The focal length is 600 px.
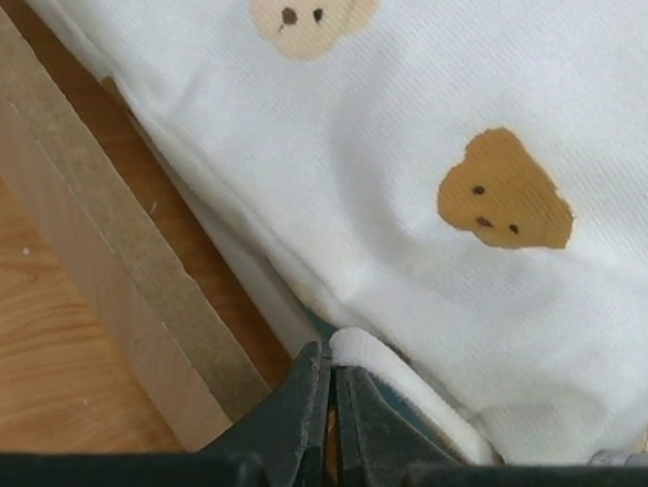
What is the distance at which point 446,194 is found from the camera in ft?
0.510

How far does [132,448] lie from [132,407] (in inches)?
0.72

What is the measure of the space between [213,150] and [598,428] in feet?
0.421

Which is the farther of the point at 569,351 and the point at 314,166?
the point at 314,166

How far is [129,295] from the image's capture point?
161 millimetres

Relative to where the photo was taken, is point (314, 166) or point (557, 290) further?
point (314, 166)

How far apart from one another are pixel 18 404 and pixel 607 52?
0.852 ft

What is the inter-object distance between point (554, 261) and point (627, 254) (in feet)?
0.064

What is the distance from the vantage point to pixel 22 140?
0.561ft

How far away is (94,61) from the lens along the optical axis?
7.72 inches

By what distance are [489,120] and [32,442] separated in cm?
22.7

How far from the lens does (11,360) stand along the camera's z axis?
0.859 ft

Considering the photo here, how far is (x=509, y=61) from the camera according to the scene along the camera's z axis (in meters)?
0.156

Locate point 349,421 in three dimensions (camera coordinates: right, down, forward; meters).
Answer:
(0.004, 0.029, 0.095)

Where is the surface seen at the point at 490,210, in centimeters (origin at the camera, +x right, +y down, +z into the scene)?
(4.3, -0.8, 15.4)

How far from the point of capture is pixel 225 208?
0.179 m

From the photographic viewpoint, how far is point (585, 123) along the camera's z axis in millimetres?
152

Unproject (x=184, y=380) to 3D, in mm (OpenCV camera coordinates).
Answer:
(-38, 37, 159)

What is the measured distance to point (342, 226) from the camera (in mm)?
164

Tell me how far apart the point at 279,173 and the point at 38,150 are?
6.6 centimetres
